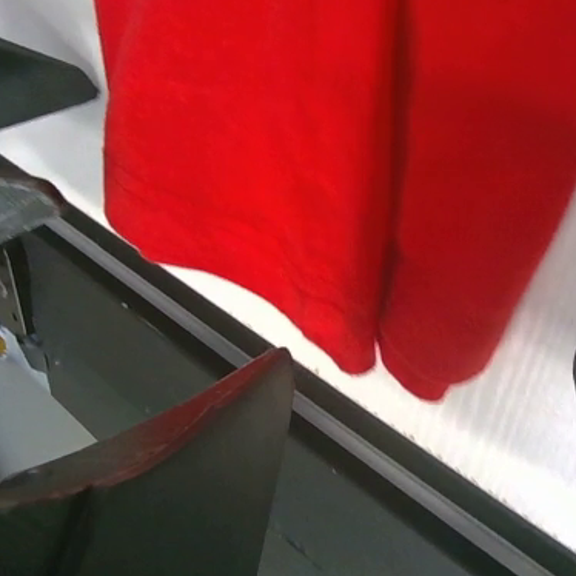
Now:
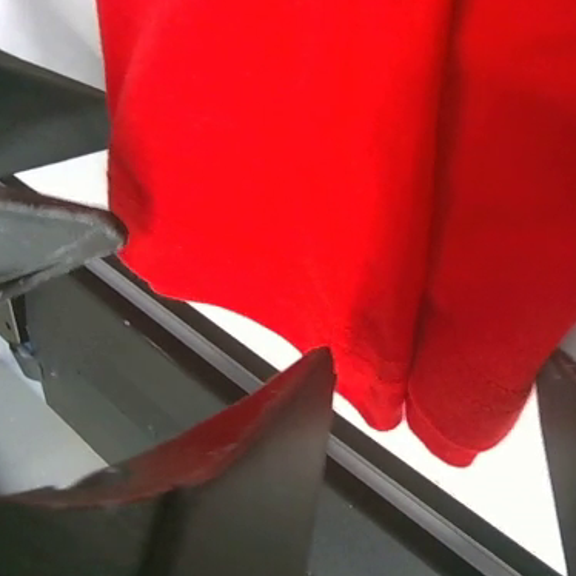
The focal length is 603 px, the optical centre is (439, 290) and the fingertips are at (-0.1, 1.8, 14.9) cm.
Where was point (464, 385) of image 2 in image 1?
[433, 319]
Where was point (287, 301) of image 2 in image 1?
[263, 258]
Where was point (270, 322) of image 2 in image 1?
[248, 282]
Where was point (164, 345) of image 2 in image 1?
[161, 327]
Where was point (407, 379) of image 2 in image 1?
[377, 321]
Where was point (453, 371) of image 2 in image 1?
[422, 307]
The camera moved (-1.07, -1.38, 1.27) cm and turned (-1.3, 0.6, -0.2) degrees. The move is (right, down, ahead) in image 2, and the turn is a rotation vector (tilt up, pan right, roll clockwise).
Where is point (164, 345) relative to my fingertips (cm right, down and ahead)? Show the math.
In image 1: (161, 327)
Lens distortion: small
Without the rotation = (161, 327) rotated by (1.3, -0.6, 0.2) degrees = (154, 312)
Shift in y = 312 − 345 = -33 px
Pixels from centre = 312 − 290 = 22 px
Depth = (focal length × move down − pixels from centre × move ahead) / shift = (603 × (-1.38) − 22 × 1.27) / (-33) = (-832.14 − 27.94) / (-33) = -860.08 / (-33) = 26.1 cm
Right of the camera = (x − centre x) × depth / focal length = (164 − 439) × 26.1 / 603 = -11.9 cm
Down from the camera = (y − centre y) × depth / focal length = (345 − 290) × 26.1 / 603 = 2.4 cm
Offset = (right, down, depth) − fingertips = (-11.9, 2.4, 26.1) − (-0.1, 1.8, 14.9) = (-11.8, 0.6, 11.2) cm
If I closed now, would that point be between the fingertips? no
